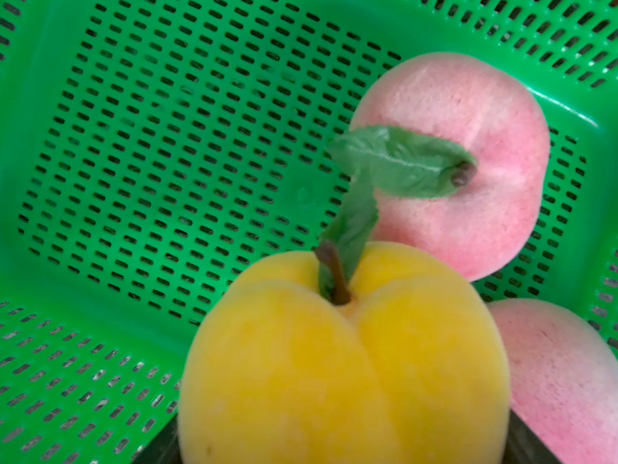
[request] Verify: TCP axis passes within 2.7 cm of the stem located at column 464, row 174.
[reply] nope
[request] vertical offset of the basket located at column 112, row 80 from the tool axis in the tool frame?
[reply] Just 7.0 cm up.
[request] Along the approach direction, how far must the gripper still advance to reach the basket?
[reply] Close to 13.1 cm.
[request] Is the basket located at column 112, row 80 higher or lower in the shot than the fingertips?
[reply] In the shot, the basket located at column 112, row 80 appears higher than the fingertips.
